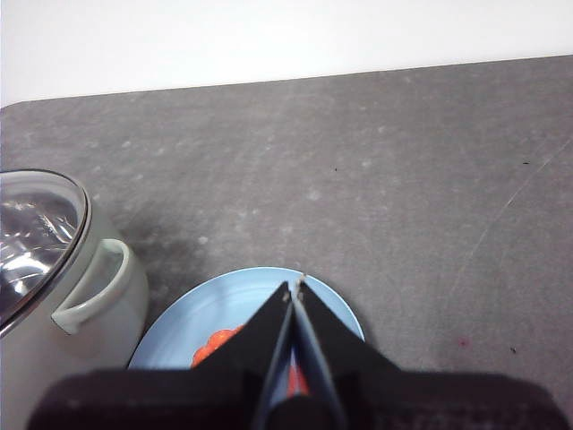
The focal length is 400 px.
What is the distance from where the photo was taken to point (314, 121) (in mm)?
628

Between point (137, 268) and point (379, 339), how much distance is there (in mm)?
226

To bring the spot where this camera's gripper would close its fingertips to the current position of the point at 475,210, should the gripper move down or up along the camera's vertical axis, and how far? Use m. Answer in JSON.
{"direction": "up", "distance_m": 0.030}

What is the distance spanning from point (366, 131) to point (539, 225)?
0.26 m

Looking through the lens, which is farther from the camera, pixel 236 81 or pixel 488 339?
pixel 236 81

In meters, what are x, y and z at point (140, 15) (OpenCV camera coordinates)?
(-0.276, -0.356, 0.728)

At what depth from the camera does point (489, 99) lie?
0.59m

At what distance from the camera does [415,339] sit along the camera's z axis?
0.34 m

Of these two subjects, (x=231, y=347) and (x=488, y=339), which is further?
(x=488, y=339)

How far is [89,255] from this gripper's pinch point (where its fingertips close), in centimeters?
22.7

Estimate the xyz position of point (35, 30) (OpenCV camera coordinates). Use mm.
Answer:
(-502, -356, 784)

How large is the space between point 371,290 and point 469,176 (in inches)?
7.88

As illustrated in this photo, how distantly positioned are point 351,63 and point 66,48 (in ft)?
1.84

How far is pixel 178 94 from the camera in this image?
79.1cm

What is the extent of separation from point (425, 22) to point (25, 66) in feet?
2.62

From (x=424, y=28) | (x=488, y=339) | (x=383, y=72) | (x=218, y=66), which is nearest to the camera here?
(x=488, y=339)

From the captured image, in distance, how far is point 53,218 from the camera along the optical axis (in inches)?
15.72

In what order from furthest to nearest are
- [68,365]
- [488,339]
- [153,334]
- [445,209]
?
[445,209] > [153,334] > [488,339] > [68,365]

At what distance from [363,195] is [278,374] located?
402mm

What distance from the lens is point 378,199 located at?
473mm

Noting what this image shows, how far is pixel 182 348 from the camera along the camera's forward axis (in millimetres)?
367

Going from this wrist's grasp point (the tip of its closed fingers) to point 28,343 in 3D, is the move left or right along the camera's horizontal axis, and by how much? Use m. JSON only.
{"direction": "left", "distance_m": 0.170}

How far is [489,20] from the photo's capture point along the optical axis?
2.082 ft

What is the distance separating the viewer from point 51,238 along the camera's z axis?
0.41 m

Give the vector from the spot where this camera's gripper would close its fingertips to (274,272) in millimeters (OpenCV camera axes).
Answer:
(-19, 31, 257)

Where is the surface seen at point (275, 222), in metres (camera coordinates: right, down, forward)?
(-0.022, 0.010, 0.475)

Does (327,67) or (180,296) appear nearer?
(180,296)
